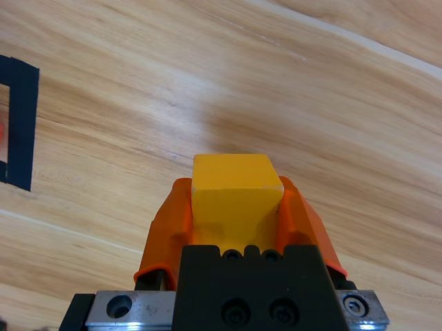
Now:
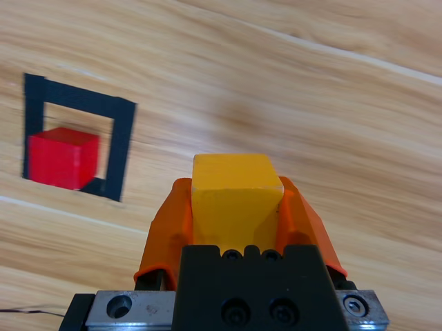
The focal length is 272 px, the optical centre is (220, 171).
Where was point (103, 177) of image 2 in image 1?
[6, 160]
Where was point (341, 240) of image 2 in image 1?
hidden
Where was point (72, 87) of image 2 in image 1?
out of view
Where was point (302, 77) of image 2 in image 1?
[253, 52]
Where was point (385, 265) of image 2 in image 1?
hidden
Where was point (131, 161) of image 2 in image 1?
[39, 143]
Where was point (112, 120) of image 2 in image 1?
[7, 88]
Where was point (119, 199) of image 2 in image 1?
[29, 188]
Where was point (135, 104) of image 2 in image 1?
[38, 70]
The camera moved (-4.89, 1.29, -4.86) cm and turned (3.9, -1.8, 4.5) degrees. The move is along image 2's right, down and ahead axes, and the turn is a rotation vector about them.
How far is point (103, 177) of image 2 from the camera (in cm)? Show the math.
Same point in image 1: (6, 160)
Lens distortion: small
Corrected for the turn = (6, 160) rotated by (-3.9, 1.8, -4.5) degrees = (20, 195)
Shift in x = 20 − 103 = -83 px
Pixels from centre = 20 − 220 = -200 px
Depth = (focal length × move right − pixels from centre × move ahead) ÷ shift = (272 × (-4.89) − (-200) × (-4.86)) ÷ (-83) = (-1330.08 − 972) ÷ (-83) = -2302.08 ÷ (-83) = 27.7 cm
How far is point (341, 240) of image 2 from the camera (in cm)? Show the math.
Same point in image 1: hidden, so can't triangulate
Depth ≈ 28.3 cm
